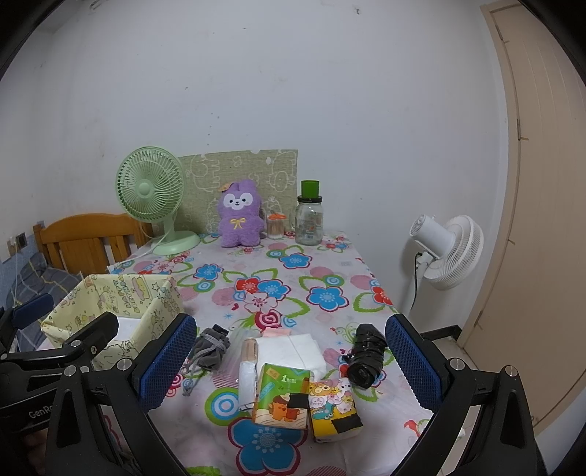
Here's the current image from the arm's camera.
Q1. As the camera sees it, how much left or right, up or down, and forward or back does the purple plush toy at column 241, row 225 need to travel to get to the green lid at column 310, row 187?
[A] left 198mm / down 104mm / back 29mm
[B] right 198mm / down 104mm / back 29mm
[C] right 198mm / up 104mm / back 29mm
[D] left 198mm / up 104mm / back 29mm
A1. C

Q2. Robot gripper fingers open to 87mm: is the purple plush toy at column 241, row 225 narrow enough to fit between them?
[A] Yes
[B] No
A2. B

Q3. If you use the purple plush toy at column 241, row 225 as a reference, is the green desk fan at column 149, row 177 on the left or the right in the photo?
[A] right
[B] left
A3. B

